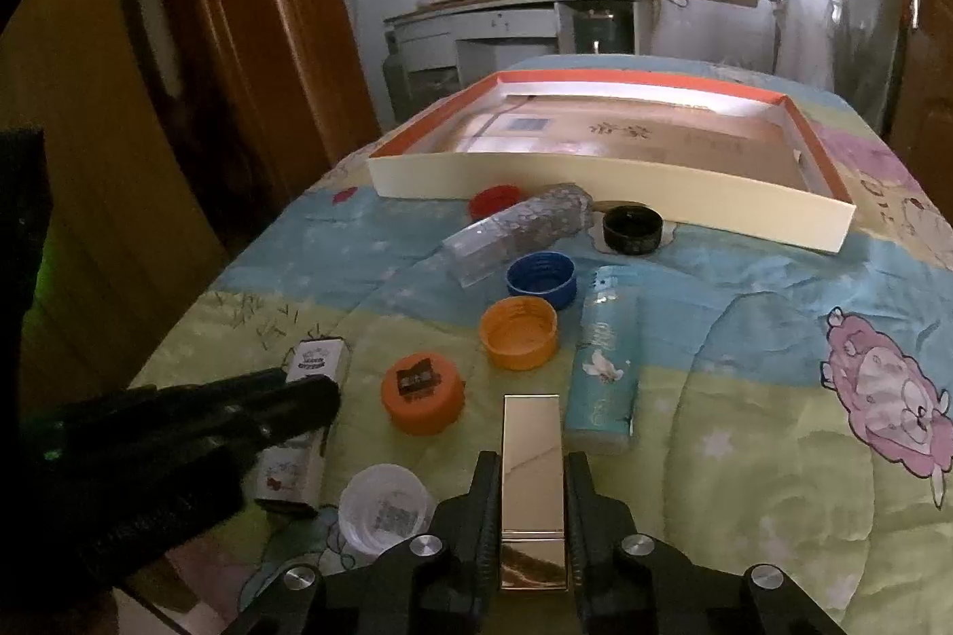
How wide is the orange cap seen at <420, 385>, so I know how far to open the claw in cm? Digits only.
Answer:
2.9
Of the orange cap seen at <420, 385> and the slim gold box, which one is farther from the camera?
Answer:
orange cap
